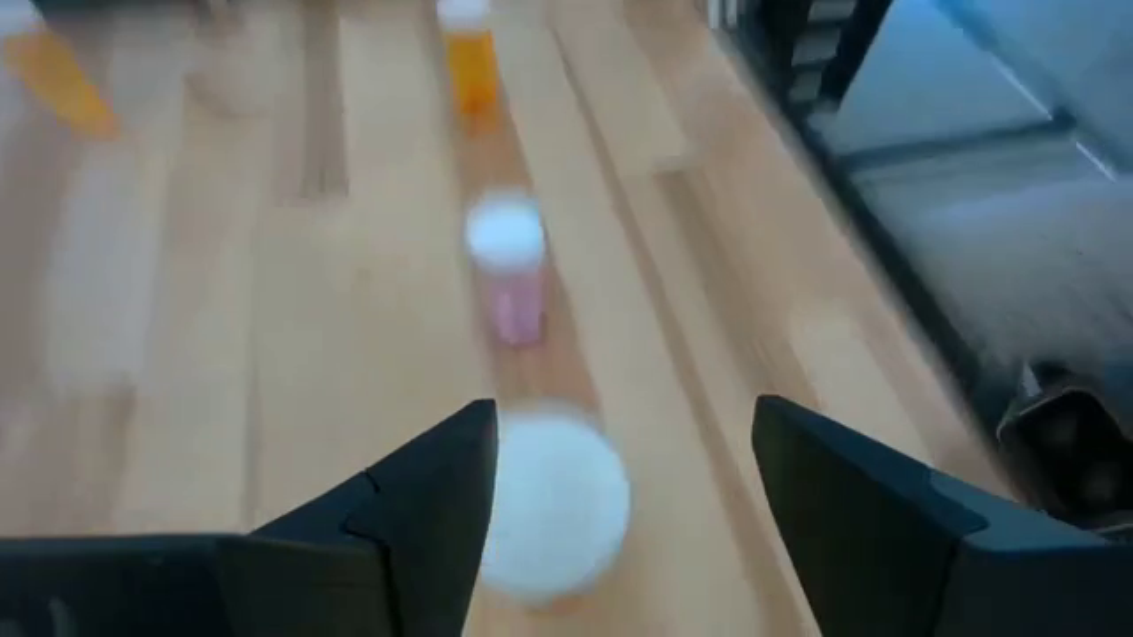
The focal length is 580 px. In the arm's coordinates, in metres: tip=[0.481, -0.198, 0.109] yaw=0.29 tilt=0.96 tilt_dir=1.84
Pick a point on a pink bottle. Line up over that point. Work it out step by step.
Pink bottle: at (505, 237)
Going straight down, the gripper lands at: (608, 495)
Error right in the image ≈ -0.031 m
Error up in the image ≈ 0.088 m
Image right, in the arm's axes = (cos(yaw), sin(yaw)) = (cos(0.29), sin(0.29)) = (0.958, 0.286)
Image up, in the arm's axes = (-sin(yaw), cos(yaw)) = (-0.286, 0.958)
Move = error right * image right + error up * image up = -0.031 * (0.958, 0.286) + 0.088 * (-0.286, 0.958) = (-0.055, 0.075) m
Target = tip + move = (0.481, -0.198) + (-0.055, 0.075) = (0.426, -0.123) m
Length of the move = sqrt((-0.055)^2 + 0.075^2) = 0.093 m
Lined up before the move (within 0.02 m)? 0.093 >= 0.02, so no
